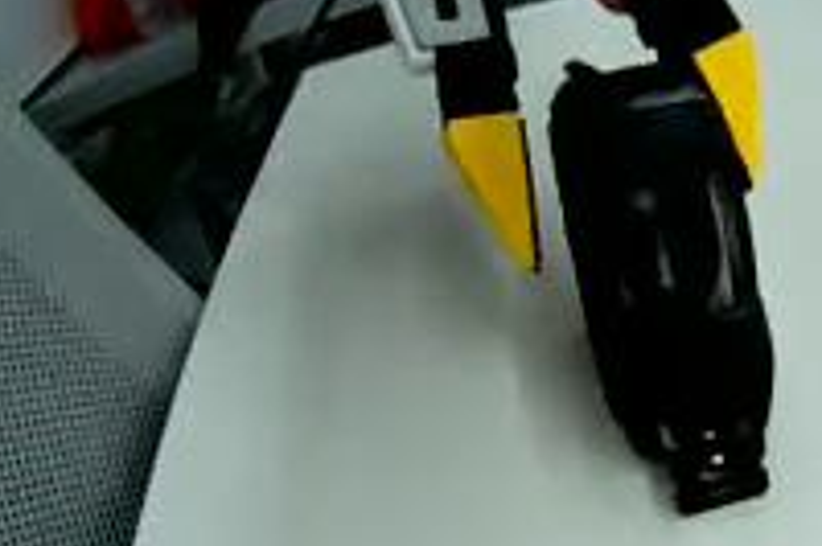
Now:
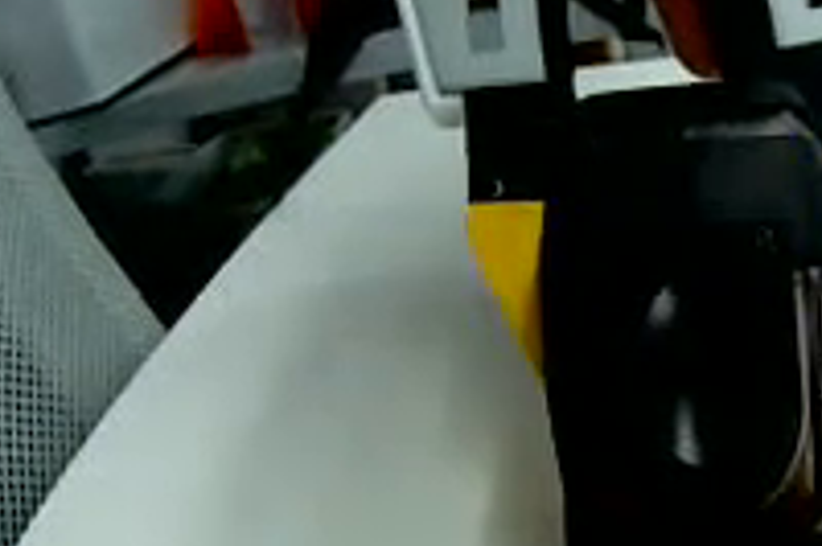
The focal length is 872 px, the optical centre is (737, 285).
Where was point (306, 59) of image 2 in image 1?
[198, 38]
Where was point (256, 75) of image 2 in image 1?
[152, 62]
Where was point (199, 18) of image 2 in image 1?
[85, 18]
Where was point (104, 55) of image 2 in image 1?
[1, 70]
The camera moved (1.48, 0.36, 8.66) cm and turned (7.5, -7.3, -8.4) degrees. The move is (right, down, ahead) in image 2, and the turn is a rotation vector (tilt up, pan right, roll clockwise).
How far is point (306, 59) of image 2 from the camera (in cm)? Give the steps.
Same point in image 1: (198, 38)
Lens distortion: too large to triangulate
Depth by eye ≈ 98.3 cm
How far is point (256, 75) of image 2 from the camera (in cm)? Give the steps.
Same point in image 1: (152, 62)
Lens distortion: too large to triangulate
Depth by eye ≈ 97.4 cm
